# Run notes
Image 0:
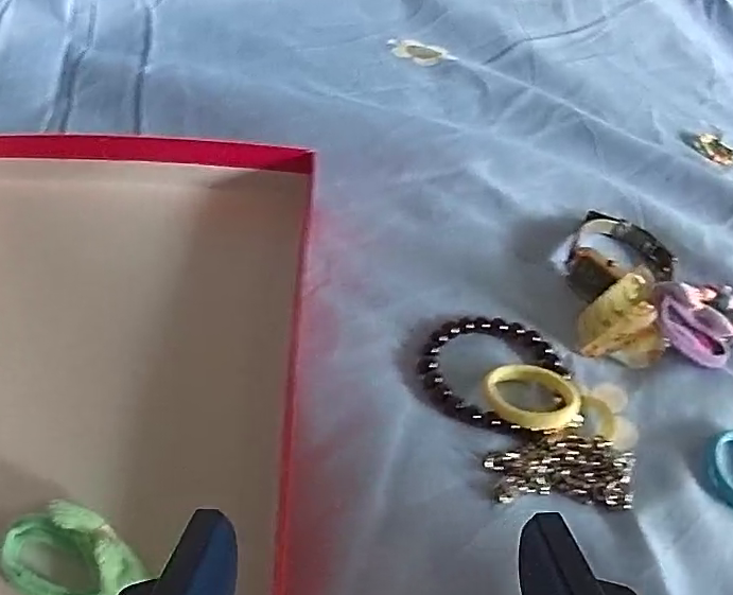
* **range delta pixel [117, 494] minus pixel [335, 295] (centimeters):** -8.4
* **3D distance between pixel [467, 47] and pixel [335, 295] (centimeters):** 27.4
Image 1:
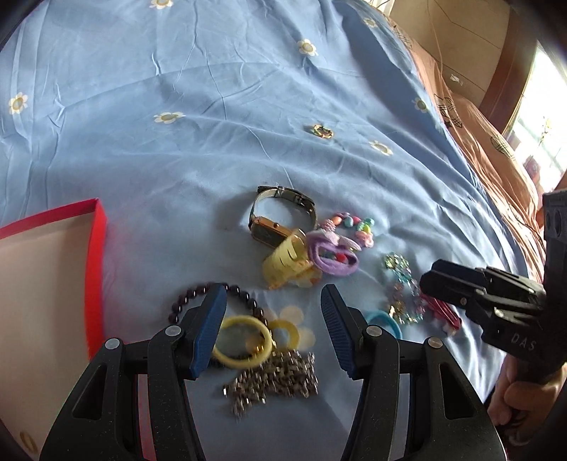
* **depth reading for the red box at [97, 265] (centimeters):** 12.4
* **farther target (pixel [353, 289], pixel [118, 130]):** pixel [118, 130]
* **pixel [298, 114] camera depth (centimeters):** 31.9
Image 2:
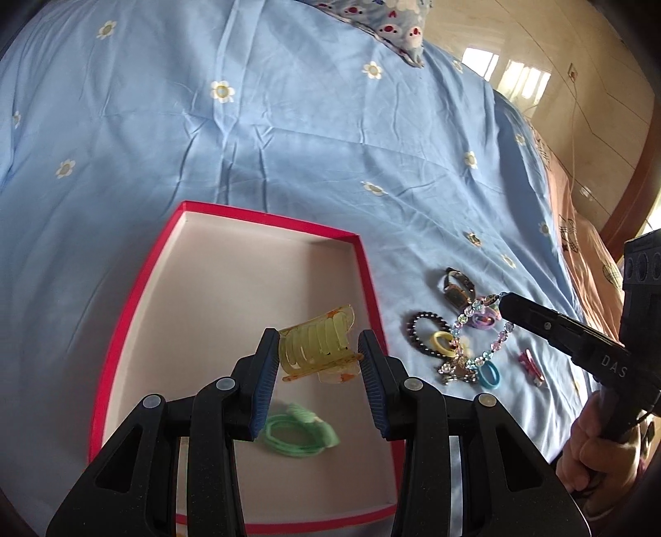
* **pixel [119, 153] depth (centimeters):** 30.3
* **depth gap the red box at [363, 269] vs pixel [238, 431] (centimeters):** 20.5
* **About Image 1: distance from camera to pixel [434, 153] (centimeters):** 39.0
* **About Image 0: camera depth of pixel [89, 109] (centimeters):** 39.9
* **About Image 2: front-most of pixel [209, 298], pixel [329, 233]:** pixel [209, 298]
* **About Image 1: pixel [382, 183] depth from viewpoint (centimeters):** 23.7
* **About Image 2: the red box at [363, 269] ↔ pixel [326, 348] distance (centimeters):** 17.2
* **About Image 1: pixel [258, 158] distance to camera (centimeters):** 22.3
